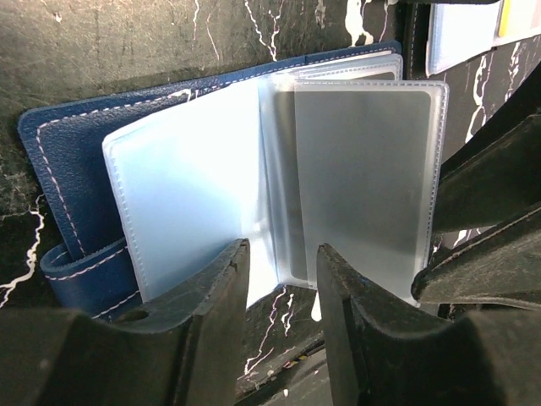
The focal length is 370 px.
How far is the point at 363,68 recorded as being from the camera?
0.154m

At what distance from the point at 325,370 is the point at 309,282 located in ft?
0.414

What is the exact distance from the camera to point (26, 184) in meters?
0.104

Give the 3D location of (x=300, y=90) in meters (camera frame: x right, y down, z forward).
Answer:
(0.011, -0.039, 0.127)

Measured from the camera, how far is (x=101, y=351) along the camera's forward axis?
0.042 m

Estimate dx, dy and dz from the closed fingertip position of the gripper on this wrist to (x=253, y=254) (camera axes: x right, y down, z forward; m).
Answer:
(-0.011, 0.002, 0.001)

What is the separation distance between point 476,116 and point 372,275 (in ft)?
0.591

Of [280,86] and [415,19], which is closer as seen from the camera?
[280,86]

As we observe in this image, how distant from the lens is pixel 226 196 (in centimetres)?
12.8

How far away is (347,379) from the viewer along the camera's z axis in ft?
0.271

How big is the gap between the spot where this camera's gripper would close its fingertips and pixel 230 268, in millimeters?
39

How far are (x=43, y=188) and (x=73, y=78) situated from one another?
3.1 cm

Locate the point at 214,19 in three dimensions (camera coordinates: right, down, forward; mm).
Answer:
(-18, -60, 120)

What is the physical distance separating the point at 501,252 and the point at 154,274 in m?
0.105

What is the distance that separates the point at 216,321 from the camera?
0.293ft

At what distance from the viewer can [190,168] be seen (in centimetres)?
11.3

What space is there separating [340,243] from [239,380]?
10.2 cm

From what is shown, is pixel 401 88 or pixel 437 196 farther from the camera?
pixel 437 196

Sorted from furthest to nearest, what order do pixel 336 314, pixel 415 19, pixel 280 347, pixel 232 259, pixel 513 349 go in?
1. pixel 280 347
2. pixel 415 19
3. pixel 232 259
4. pixel 336 314
5. pixel 513 349

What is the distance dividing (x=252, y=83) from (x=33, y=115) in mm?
67

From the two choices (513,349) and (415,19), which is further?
(415,19)

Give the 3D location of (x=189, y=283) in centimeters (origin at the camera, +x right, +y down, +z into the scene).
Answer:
(-2.2, 2.2, 9.9)

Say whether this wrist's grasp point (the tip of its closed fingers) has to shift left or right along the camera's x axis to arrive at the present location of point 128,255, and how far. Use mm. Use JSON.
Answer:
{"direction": "left", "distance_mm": 48}

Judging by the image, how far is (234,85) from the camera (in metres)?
0.124

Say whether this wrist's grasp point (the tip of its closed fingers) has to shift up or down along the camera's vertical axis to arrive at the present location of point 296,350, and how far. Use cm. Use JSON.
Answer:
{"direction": "down", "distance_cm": 7.0}

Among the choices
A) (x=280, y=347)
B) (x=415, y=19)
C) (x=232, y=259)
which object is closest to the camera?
(x=232, y=259)

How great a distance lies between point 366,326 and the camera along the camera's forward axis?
6.5 cm
